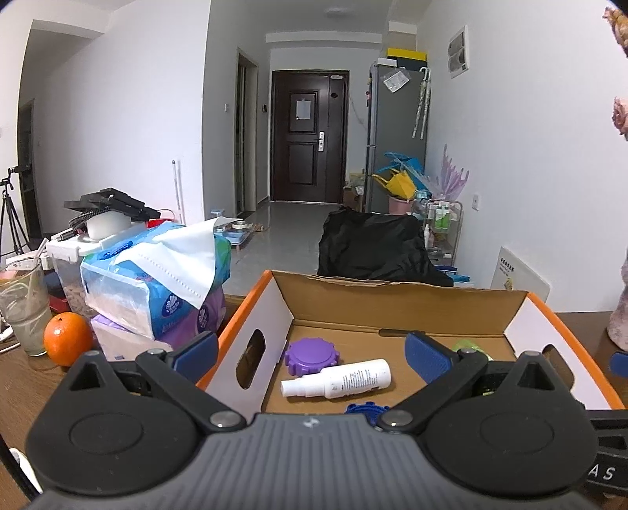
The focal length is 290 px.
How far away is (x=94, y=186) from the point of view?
7.921 feet

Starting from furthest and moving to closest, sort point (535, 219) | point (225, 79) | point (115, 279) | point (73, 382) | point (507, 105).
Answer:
point (225, 79)
point (507, 105)
point (535, 219)
point (115, 279)
point (73, 382)

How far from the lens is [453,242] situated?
5.726 ft

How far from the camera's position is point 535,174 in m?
0.887

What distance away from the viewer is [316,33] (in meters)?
3.286

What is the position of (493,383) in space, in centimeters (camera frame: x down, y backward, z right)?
(4.1, -8.0, 6.2)

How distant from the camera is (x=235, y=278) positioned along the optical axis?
208.7cm

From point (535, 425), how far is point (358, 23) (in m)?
4.292

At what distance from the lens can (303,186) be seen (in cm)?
442.3

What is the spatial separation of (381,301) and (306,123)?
4.293 meters

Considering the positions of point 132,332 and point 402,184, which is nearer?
point 132,332

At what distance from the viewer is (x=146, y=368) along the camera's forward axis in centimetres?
7.8

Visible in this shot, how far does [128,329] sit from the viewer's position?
0.695ft

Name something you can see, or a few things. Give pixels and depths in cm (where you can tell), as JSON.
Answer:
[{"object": "brown wooden table", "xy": [23, 376]}, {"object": "blue toothed cap", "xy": [363, 408]}, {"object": "purple plastic gear-edged lid", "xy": [312, 354], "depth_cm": 27.3}]

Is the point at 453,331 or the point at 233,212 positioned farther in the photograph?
the point at 233,212

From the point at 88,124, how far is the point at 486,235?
3.616 meters

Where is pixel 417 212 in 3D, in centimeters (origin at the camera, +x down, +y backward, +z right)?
(-32.6, -186.3, 70.2)

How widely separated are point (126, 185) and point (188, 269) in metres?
2.837
